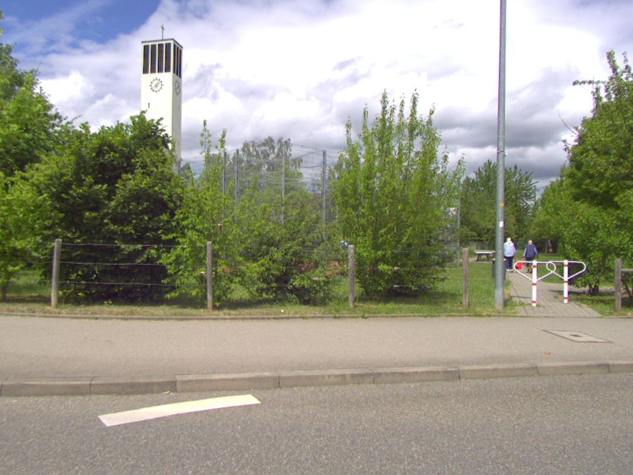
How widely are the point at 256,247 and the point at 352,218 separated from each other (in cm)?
192

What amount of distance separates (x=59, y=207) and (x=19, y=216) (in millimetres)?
654

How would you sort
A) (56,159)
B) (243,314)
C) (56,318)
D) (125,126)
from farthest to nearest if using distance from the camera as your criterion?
(125,126)
(56,159)
(243,314)
(56,318)

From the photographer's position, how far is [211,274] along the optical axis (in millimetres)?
8047

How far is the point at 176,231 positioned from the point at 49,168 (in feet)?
7.49

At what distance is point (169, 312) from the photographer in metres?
7.75

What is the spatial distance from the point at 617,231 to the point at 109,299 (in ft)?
35.8

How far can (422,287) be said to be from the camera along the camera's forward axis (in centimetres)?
1148

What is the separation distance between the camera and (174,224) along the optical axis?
899cm

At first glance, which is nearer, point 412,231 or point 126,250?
point 126,250

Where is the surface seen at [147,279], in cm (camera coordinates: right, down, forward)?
(-305, 73, 901)

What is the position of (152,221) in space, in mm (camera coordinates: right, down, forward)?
(-2768, -258, 8414)

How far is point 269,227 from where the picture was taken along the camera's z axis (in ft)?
31.2

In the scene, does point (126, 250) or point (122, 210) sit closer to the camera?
point (126, 250)

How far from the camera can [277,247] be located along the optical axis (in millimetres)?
9229

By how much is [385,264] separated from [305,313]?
2004mm

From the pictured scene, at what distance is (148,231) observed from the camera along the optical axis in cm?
848

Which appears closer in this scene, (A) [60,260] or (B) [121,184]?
(B) [121,184]

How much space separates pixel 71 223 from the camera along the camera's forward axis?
8.77 m

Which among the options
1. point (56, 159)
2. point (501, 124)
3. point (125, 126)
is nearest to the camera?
point (56, 159)

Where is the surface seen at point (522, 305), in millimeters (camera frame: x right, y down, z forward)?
(4028, 1290, 10960)

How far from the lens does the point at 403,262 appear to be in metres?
10.6

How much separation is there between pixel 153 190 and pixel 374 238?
422 cm
